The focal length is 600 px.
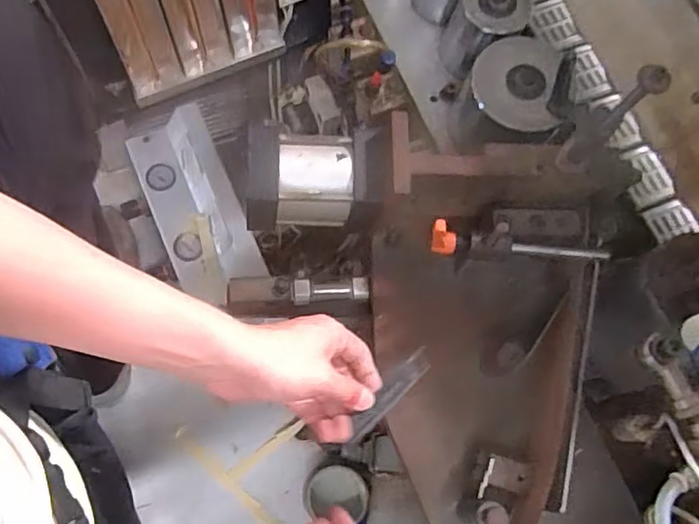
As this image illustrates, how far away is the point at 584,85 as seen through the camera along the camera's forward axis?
27.18 inches

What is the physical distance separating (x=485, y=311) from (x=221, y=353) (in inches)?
11.47

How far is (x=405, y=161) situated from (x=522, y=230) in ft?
0.425

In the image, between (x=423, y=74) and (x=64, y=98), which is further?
(x=423, y=74)

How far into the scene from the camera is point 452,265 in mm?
603

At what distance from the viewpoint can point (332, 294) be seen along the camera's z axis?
60.9cm

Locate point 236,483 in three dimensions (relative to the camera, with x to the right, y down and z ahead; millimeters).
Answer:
(-159, 314, 806)

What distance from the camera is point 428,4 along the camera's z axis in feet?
2.266

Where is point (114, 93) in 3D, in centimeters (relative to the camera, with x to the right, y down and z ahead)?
(-28.5, -20.2, 71.3)

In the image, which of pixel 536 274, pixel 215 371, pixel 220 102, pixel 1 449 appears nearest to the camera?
pixel 1 449

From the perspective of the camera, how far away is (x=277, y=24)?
724mm

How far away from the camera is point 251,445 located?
2.709ft

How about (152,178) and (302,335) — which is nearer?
(302,335)

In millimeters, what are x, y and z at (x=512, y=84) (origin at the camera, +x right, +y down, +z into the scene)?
(144, -159, 596)

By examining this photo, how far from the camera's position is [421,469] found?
530 mm

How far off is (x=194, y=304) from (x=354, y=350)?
0.147 meters

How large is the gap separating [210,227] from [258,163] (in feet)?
0.955

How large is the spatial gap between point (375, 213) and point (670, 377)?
28.0 centimetres

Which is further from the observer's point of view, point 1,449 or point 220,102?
point 220,102

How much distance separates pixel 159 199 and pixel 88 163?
1.102 feet

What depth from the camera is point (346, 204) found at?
0.550 metres

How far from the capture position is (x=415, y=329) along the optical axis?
23.00 inches

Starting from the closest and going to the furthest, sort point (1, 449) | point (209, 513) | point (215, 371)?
point (1, 449) < point (215, 371) < point (209, 513)
